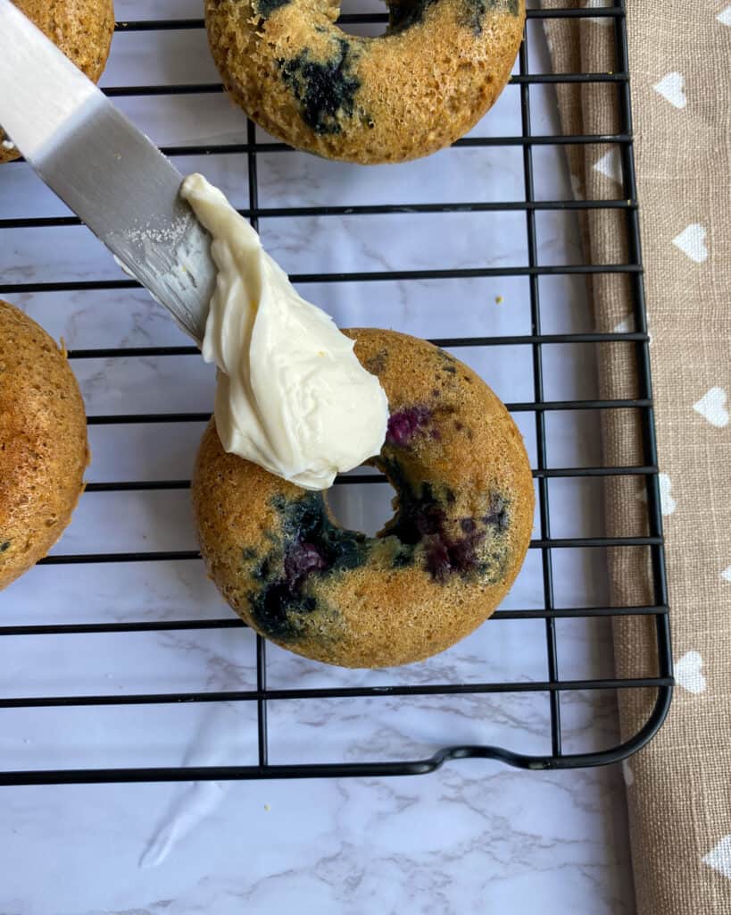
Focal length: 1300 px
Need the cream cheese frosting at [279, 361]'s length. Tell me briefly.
Lengthwise, the cream cheese frosting at [279, 361] comes in at around 2.8 in.

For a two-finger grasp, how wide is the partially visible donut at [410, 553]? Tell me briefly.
In reality, the partially visible donut at [410, 553] is 2.9 in wide.

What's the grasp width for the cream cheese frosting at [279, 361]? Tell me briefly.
The width across the cream cheese frosting at [279, 361] works out to 1.1 in.

